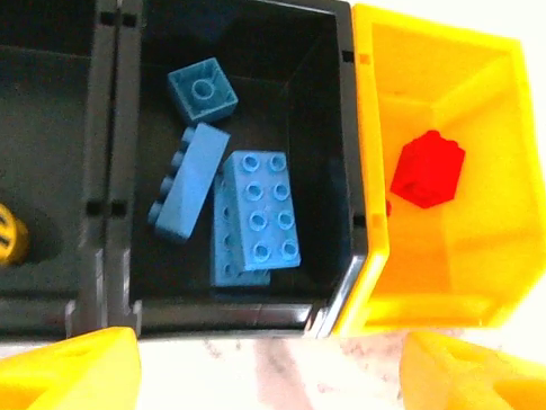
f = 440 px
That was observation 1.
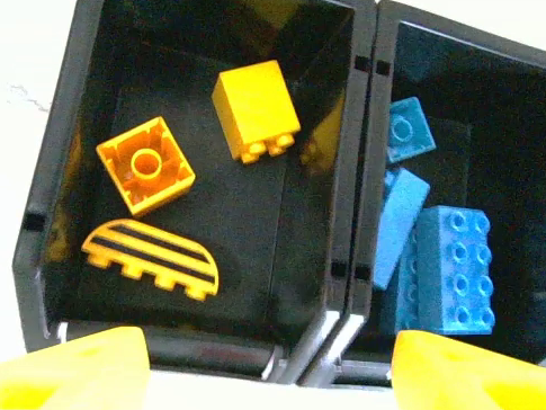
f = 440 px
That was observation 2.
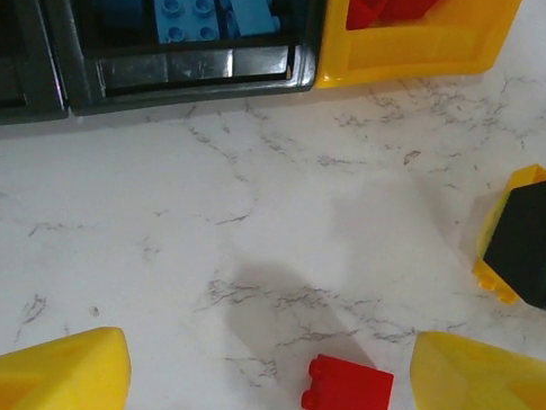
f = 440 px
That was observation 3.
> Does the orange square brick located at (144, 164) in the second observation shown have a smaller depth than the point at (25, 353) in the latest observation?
no
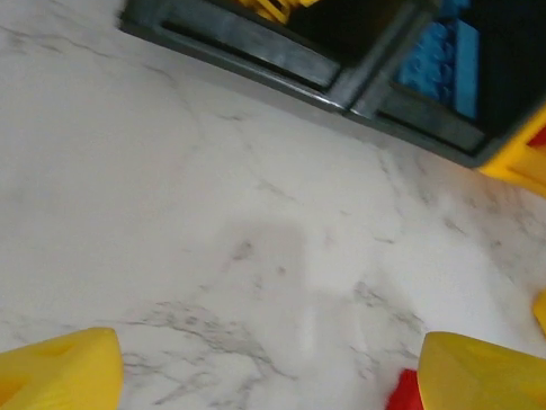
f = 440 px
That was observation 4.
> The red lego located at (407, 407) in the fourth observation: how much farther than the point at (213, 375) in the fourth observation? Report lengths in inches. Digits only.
1.9
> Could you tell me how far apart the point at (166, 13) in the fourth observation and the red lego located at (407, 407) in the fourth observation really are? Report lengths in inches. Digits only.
9.9
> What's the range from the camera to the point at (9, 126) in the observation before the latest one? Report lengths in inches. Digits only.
8.4
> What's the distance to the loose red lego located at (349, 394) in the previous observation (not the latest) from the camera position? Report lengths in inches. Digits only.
8.6
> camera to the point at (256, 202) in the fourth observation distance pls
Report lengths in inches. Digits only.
9.5
